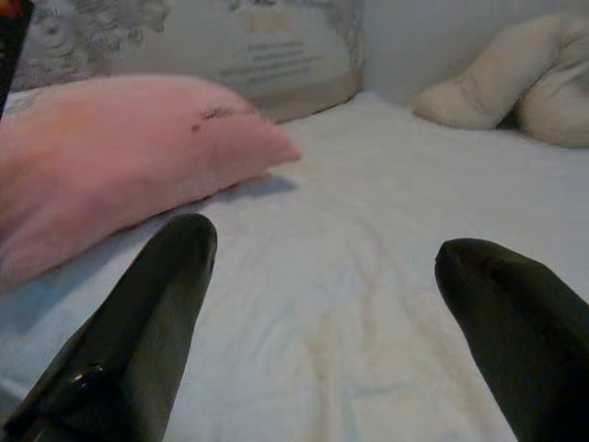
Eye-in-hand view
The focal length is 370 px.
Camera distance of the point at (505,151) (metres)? Approximately 0.853 metres
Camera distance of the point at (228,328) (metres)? Approximately 0.335 metres
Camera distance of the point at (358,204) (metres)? Approximately 0.566 metres
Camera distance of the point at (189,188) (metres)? Approximately 0.446 metres
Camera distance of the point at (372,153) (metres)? Approximately 0.786 metres
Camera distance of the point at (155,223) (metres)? Approximately 0.459 metres
